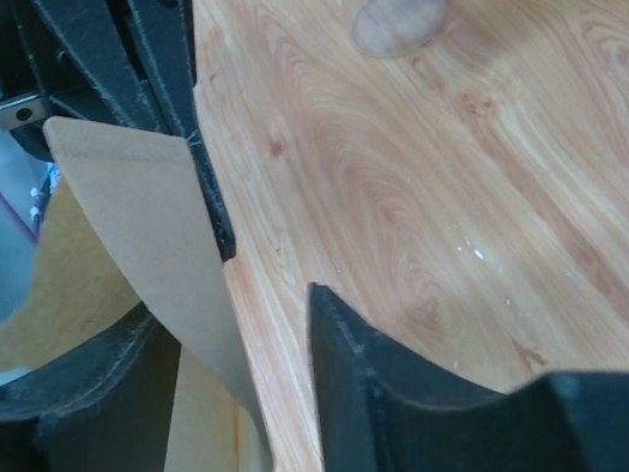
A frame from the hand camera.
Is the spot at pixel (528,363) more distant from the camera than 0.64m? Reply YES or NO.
NO

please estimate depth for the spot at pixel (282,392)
approximately 0.377m

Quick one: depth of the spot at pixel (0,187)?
approximately 0.573m

